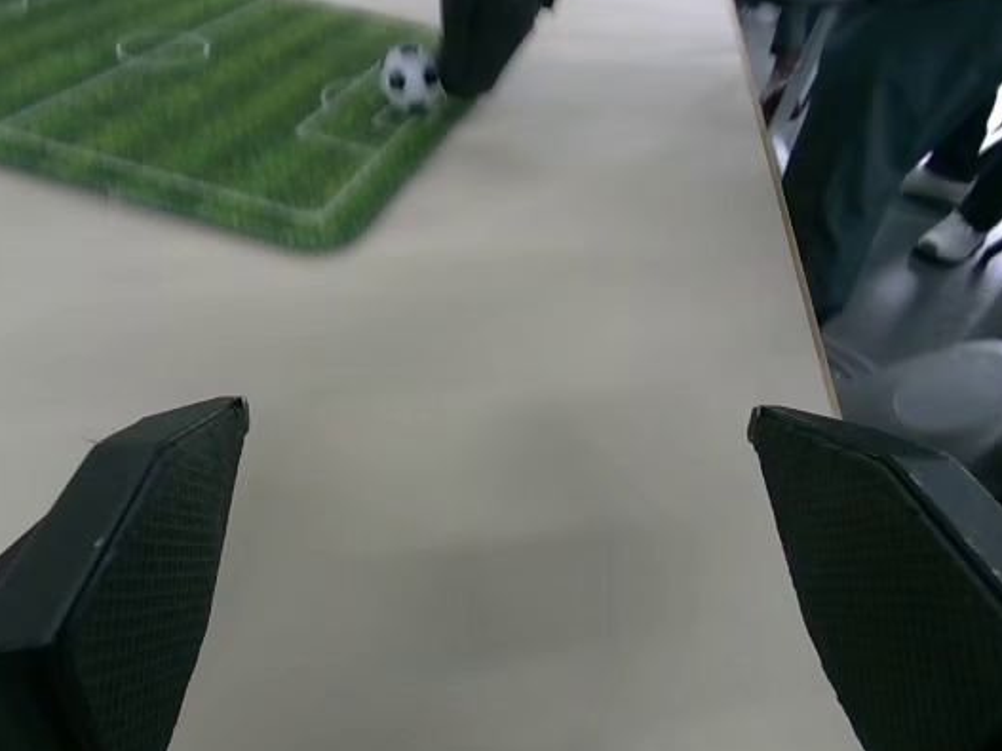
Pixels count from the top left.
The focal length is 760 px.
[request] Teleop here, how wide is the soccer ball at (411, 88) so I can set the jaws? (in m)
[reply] Approximately 0.021 meters.
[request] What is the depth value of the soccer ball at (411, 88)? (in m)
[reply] Roughly 0.260 meters from the viewpoint.
